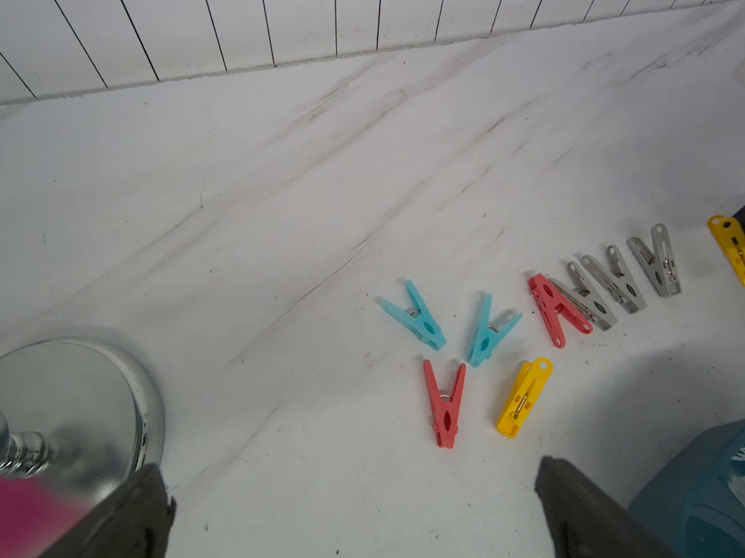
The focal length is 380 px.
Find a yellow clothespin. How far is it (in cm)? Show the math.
Position in the image: (537, 370)
Edge pixels: (502, 433), (543, 358)
Span in the image = √((543 − 502)² + (433 − 358)²) = 85 px
Actual span ≈ 5.6 cm
Distance from the camera = focal length × actual span / span in the image = 380 × 5.6 / 85 = 25.0 cm
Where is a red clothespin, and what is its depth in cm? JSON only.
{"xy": [444, 405], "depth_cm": 26.0}
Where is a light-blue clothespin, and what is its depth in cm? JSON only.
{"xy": [418, 321], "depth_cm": 28.6}
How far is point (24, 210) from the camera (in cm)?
33.3
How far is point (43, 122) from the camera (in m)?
0.378
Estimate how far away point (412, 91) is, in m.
0.410
